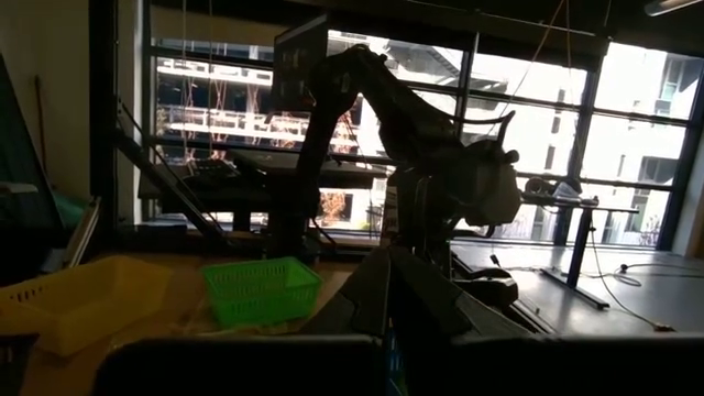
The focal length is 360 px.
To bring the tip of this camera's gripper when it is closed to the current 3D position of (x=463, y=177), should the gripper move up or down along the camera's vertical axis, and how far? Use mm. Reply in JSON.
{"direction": "up", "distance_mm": 37}

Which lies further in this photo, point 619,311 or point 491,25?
point 491,25

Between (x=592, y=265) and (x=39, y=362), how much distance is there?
410.7 cm

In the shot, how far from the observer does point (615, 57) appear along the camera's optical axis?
365.7cm

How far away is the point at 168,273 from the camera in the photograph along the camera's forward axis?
0.493 meters

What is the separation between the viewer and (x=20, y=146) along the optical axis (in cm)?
245.3

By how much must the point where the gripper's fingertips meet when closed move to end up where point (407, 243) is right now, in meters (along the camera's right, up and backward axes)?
(0.041, -0.029, -0.266)

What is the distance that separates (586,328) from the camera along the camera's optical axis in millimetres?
2315

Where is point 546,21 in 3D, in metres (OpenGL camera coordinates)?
(1.821, 1.714, -3.443)

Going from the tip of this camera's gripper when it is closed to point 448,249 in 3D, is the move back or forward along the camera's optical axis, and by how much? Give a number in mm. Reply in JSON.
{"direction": "forward", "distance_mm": 271}

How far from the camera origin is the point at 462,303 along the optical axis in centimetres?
6.9

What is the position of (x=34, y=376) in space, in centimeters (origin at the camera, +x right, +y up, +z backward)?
(-32.2, -17.7, -35.2)

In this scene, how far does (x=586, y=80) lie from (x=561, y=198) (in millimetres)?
1889

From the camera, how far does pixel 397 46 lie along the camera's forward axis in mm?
3552

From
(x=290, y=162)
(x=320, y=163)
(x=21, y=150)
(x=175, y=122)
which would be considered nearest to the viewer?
(x=320, y=163)

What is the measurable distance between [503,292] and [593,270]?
375.7cm

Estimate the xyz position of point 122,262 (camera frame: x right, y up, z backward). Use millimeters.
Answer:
(-346, -95, -519)

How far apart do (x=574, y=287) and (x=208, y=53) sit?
12.384 ft

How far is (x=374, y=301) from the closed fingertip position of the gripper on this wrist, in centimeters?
4.0

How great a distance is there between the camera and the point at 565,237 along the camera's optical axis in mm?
3803

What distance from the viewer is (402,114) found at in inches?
15.75

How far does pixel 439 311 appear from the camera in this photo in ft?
0.215

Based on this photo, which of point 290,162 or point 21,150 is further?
point 21,150

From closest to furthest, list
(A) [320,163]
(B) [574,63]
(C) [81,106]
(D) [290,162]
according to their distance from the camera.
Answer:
(A) [320,163], (D) [290,162], (C) [81,106], (B) [574,63]

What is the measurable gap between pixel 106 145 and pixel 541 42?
3.918 m

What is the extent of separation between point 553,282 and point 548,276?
112 millimetres

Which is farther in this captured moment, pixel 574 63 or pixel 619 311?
pixel 574 63
